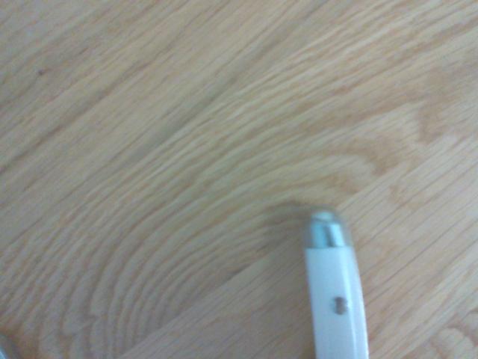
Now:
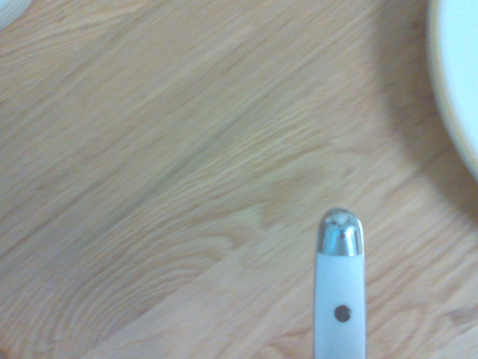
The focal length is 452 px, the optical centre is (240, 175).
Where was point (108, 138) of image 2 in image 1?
out of view
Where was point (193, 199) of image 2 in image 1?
[299, 95]
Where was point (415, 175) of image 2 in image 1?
out of view
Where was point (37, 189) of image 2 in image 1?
[36, 75]
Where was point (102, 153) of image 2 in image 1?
[145, 17]
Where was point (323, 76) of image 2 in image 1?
out of view
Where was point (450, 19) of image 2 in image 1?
out of view
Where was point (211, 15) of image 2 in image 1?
out of view
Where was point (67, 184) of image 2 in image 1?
[87, 67]
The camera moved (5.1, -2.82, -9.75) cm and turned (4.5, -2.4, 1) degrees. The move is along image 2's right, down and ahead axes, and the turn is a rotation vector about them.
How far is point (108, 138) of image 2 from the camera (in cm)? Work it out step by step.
Same point in image 1: out of view, so can't triangulate
Estimated depth ~ 25.7 cm
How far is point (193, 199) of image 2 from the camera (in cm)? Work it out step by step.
Same point in image 1: (299, 95)
Lens distortion: small
With the camera's turn undone = (299, 95) rotated by (-4.5, 2.4, -1) degrees = (317, 130)
Disparity in x = 317 - 193 = 124 px
Pixels from centre = 317 - 240 = 77 px
Depth = (focal length * move right - pixels from centre * move ahead) / disparity = (452 * 5.1 - 77 * (-9.75)) / 124 = (2305.2 - (-750.75)) / 124 = 3055.95 / 124 = 24.6 cm
